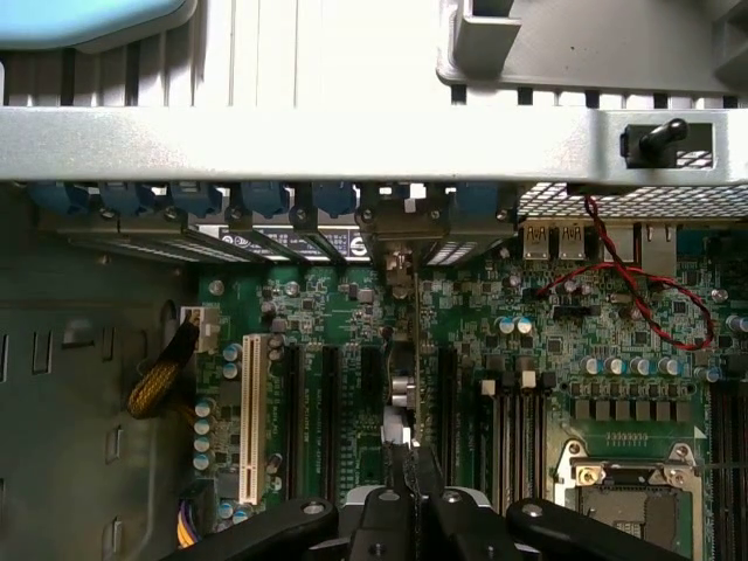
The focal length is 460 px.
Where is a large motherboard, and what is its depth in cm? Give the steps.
Location: (552, 396)
Edge pixels: (199, 395), (738, 395)
Apparent size = 738 − 199 = 539 px
True size ≈ 28.5 cm
Depth = focal length × true size / apparent size = 460 × 28.5 / 539 = 24.3 cm
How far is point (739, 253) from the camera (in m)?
0.243
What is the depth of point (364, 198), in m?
0.140
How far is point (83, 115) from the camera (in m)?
0.101
